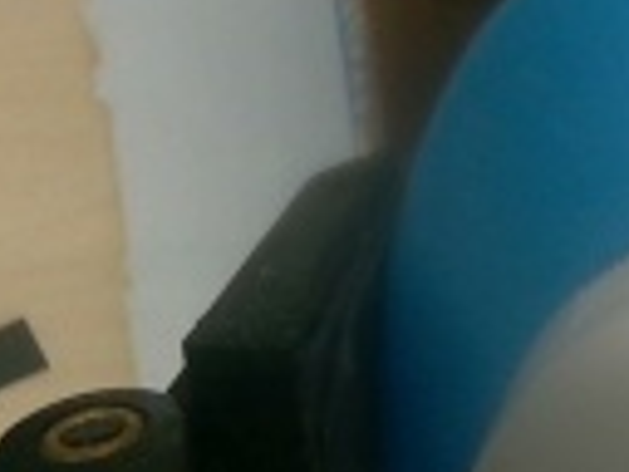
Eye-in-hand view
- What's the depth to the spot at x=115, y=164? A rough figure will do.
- 41 cm
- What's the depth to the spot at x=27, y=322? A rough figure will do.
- 43 cm
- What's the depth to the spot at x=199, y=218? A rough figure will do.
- 40 cm
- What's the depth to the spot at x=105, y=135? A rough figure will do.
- 41 cm
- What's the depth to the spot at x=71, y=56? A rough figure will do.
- 41 cm
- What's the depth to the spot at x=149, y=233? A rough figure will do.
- 40 cm
